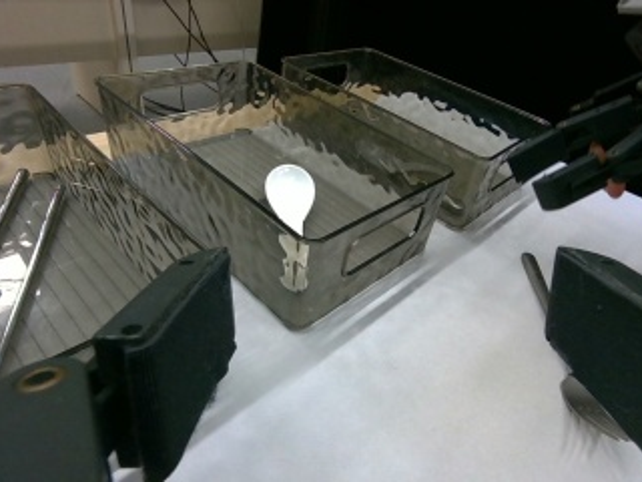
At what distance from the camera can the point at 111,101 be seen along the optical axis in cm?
35.4

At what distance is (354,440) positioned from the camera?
8.99 inches

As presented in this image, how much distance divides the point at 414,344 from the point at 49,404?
9.82 inches

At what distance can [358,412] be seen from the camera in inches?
9.49

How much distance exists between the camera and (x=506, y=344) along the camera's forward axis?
0.963 feet

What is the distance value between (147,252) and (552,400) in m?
0.269

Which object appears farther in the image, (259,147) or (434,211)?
(259,147)

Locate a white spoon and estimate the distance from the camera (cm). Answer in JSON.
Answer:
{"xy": [289, 195], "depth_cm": 37.0}

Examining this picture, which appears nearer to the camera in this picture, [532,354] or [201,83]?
[532,354]

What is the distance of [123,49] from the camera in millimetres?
1574

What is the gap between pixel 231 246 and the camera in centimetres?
29.5

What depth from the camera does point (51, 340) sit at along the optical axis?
253 mm

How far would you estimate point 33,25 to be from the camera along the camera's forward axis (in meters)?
1.388

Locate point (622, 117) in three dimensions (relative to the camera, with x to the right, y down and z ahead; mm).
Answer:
(202, -83, 274)

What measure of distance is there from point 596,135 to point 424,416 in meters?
0.222

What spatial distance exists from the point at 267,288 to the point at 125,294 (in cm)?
9.0

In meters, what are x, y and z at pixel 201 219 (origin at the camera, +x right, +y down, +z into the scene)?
(-0.084, -0.015, 0.314)

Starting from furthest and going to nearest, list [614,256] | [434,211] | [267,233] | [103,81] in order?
[614,256] → [103,81] → [434,211] → [267,233]
